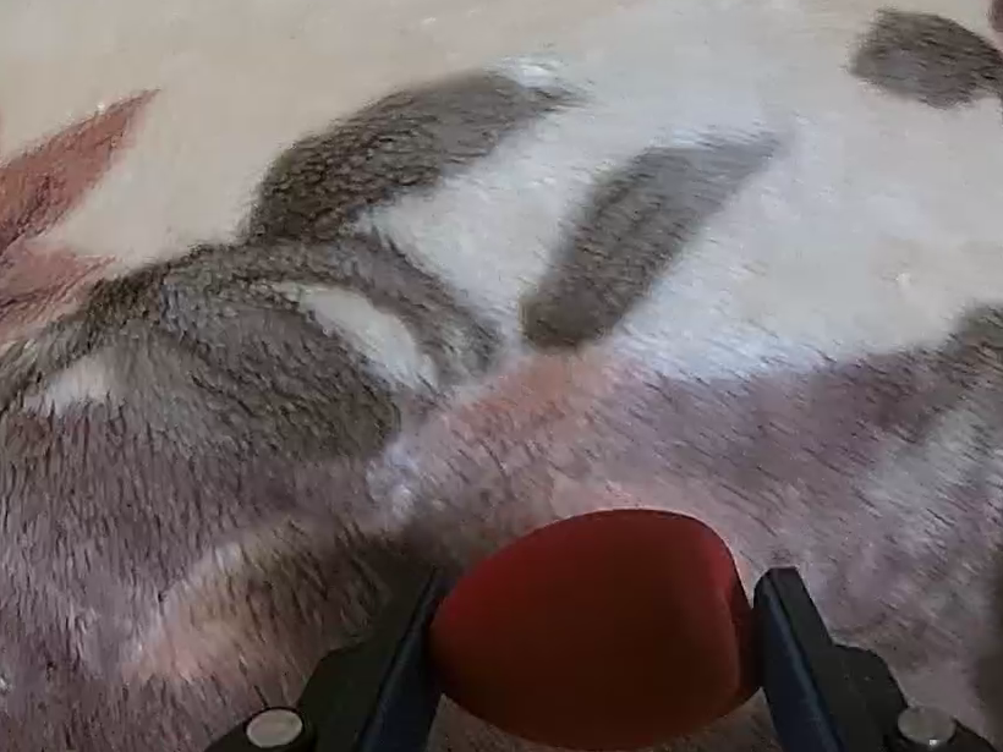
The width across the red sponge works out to 1.9 inches.
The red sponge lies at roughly 4.1 inches from the camera.
